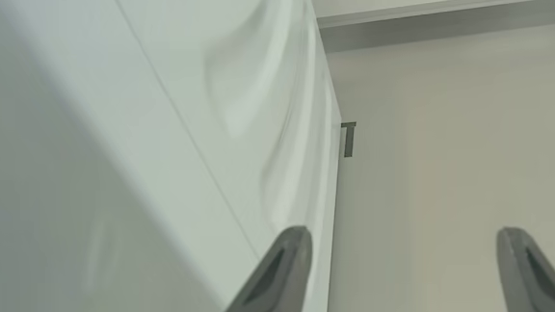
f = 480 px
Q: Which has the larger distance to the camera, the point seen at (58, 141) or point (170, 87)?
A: Point (170, 87) is the farther one.
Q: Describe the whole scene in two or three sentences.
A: A glossy white surface with a thin seam and rippled reflections fills the left side, and a plain greyish-beige wall-like surface fills the right. A small dark grey bracket-like piece sits near where they meet, and a paler band crosses the top right. Two dark grey gripper fingers reach in from the bottom.
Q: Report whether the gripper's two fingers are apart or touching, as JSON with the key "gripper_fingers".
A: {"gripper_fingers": "apart"}
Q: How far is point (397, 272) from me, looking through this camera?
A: 49.5 centimeters.
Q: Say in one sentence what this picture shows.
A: A close, tilted view of a smooth white surface with wavy reflections beside a plain pale wall, with two dark gripper fingertips at the bottom edge.
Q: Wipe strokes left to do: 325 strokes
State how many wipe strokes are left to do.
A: 325 strokes
